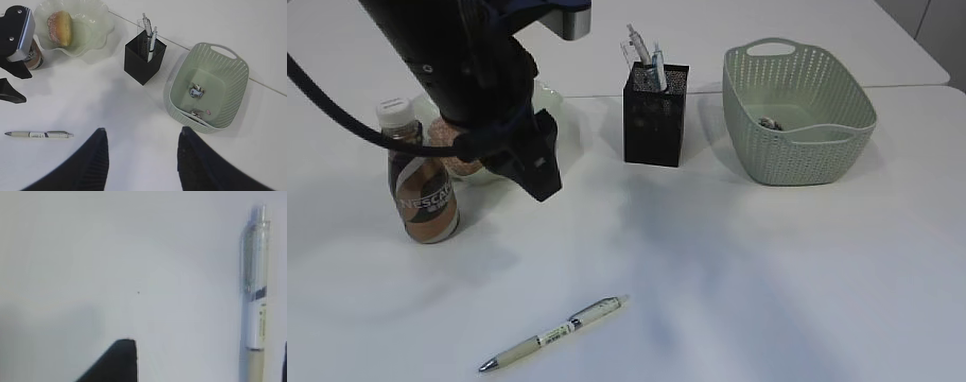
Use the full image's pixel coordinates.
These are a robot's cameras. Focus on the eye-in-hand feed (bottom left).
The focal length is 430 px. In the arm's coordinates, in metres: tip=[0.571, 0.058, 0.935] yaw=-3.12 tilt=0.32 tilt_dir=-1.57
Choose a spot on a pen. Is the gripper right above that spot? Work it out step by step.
Pen: at (255, 313)
Spot straight below the gripper: (205, 292)
Error right in the image ≈ 0.032 m
Error up in the image ≈ -0.013 m
Image right, in the arm's axes = (cos(yaw), sin(yaw)) = (cos(-3.12), sin(-3.12)) = (-1.000, -0.022)
Image up, in the arm's axes = (-sin(yaw), cos(yaw)) = (0.022, -1.000)
Move = error right × image right + error up × image up = 0.032 × (-1.000, -0.022) + (-0.013) × (0.022, -1.000) = (-0.032, 0.012) m
Target = tip + move = (0.571, 0.058) + (-0.032, 0.012) = (0.539, 0.070) m
Distance to move = √((-0.032)² + 0.012²) = 0.034 m
Lined up (within 0.02 m)? 0.034 ≥ 0.02, so no
